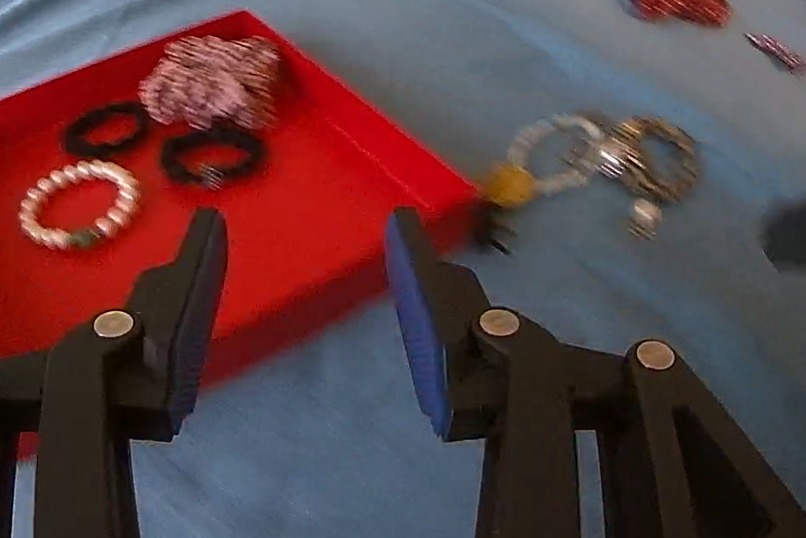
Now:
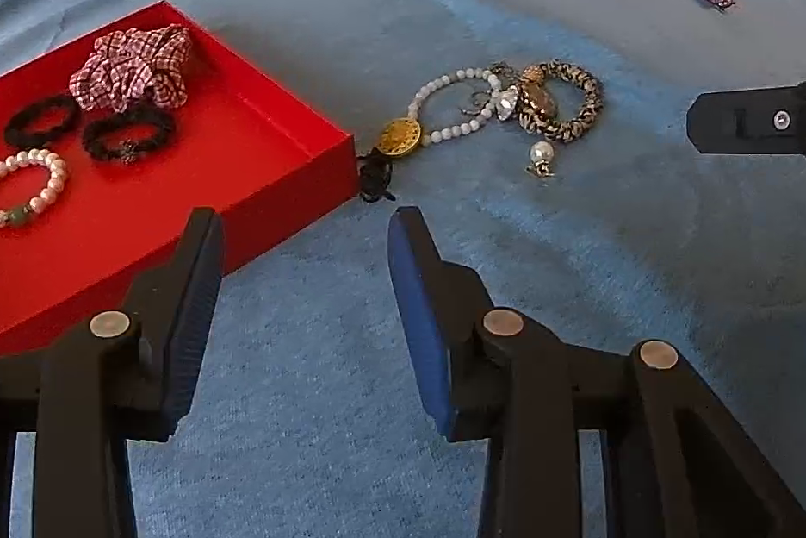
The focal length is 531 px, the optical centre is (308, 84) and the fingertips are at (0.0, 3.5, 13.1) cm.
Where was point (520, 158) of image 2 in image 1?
[623, 216]
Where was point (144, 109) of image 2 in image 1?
[227, 129]
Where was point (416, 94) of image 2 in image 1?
[516, 138]
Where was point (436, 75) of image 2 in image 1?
[534, 119]
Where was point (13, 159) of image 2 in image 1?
[74, 169]
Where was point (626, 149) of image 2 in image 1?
[719, 214]
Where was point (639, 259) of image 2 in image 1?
[732, 328]
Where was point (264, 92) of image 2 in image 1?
[361, 122]
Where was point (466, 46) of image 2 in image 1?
[562, 92]
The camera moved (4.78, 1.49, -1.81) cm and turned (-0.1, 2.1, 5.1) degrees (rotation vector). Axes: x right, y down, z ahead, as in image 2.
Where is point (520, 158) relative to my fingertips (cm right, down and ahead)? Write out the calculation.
Same point in image 1: (623, 216)
Lens distortion: too large to triangulate
Depth by eye ≈ 25.0 cm
Right of the camera ≈ 10.7 cm
Down from the camera ≈ 3.7 cm
Offset = (right, down, depth) − fingertips = (10.7, 3.7, 25.0) − (0.0, 3.5, 13.1) = (10.7, 0.2, 11.9) cm
Between the fingers? no
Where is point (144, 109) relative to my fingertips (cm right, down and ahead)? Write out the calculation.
Same point in image 1: (227, 129)
Lens distortion: too large to triangulate
Depth by eye ≈ 32.8 cm
Right of the camera ≈ -10.5 cm
Down from the camera ≈ 1.6 cm
Offset = (right, down, depth) − fingertips = (-10.5, 1.6, 32.8) − (0.0, 3.5, 13.1) = (-10.5, -1.9, 19.7) cm
Between the fingers? no
